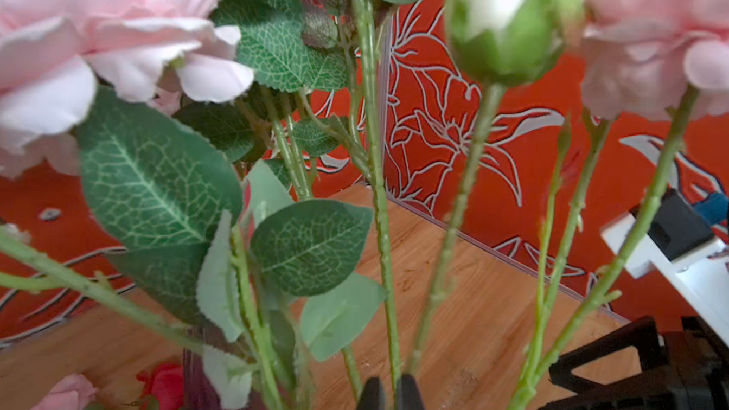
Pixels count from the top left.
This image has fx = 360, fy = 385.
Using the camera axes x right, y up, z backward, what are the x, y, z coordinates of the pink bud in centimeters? -31.6, -19.5, -35.5
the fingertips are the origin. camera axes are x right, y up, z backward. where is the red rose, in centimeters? -23.1, -14.3, -28.7
